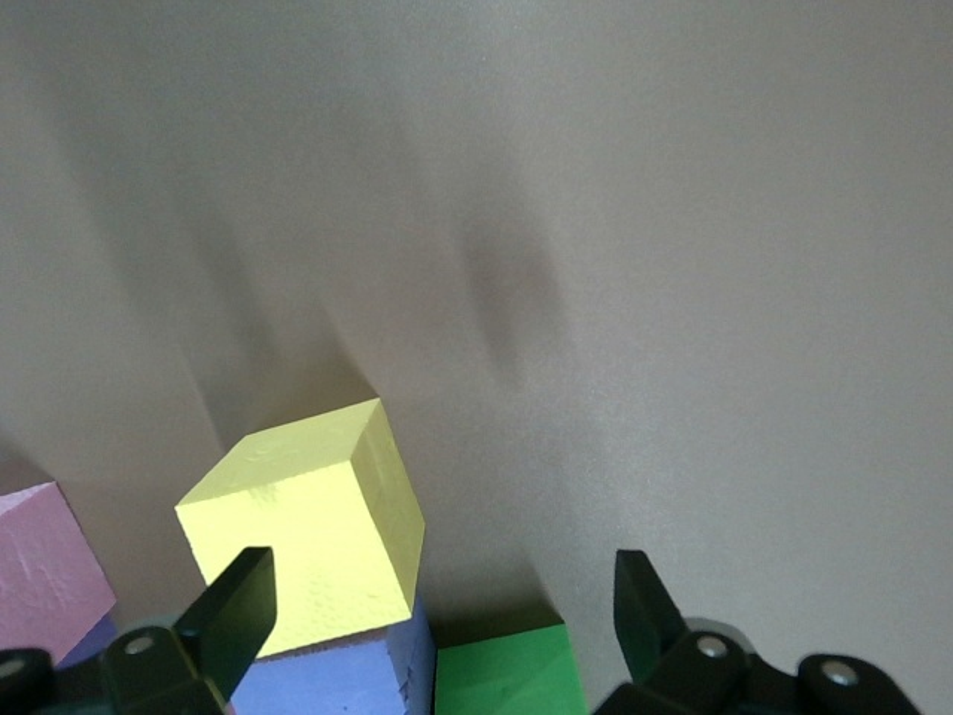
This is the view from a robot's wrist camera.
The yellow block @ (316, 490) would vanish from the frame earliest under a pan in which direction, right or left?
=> right
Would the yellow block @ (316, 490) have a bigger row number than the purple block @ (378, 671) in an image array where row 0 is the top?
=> no
